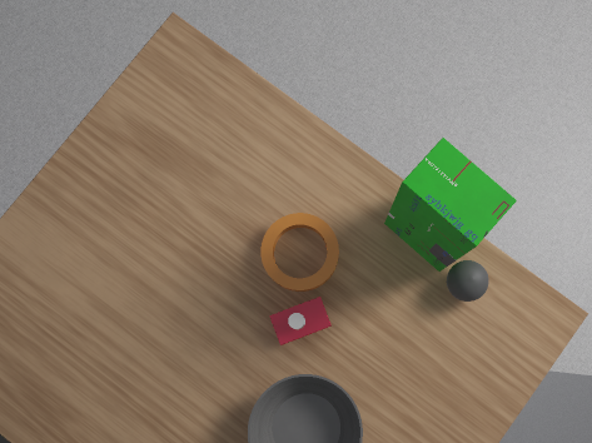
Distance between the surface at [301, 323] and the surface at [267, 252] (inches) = 4 in
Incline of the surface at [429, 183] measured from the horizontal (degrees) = 0°
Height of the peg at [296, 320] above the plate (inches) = 1 in
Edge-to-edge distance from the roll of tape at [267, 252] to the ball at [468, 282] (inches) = 6 in
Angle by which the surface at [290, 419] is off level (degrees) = 0°
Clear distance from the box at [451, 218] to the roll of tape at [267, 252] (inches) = 3 in
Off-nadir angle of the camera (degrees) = 12°
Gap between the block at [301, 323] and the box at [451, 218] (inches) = 6 in
